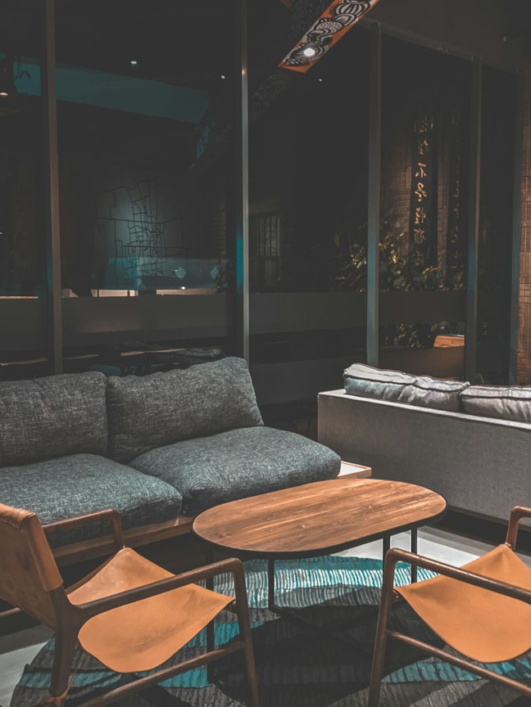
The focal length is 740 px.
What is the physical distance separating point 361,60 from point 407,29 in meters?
0.56

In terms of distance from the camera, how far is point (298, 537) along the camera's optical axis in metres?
2.56

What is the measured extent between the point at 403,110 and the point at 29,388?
4.04 metres

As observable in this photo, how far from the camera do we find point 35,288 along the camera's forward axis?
159 inches

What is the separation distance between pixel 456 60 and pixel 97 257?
4.02 meters

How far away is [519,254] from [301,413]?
3218mm

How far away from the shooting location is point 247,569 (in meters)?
3.56

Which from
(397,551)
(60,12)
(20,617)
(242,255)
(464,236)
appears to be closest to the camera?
(397,551)

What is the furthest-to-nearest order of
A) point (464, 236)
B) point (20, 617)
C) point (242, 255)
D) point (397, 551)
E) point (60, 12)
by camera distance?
point (464, 236), point (242, 255), point (60, 12), point (20, 617), point (397, 551)

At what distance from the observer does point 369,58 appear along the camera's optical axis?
562 cm

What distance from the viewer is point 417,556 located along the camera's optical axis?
6.75ft

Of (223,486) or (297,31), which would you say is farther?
(297,31)

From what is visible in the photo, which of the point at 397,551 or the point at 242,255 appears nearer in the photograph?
the point at 397,551

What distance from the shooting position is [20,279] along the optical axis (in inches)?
157

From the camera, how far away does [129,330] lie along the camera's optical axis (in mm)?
4395

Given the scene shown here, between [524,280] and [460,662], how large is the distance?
18.9ft

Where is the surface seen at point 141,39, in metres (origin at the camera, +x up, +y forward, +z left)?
(1.85, 4.34, 0.73)

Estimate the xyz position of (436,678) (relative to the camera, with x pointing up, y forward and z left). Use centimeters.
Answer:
(-113, 257, -59)

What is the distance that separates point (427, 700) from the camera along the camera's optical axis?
8.01 ft

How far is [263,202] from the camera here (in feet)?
16.4

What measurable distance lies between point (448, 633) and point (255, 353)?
313cm

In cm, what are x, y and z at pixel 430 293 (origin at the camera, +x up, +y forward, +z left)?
(52, 633, -143)

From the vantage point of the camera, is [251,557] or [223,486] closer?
[251,557]
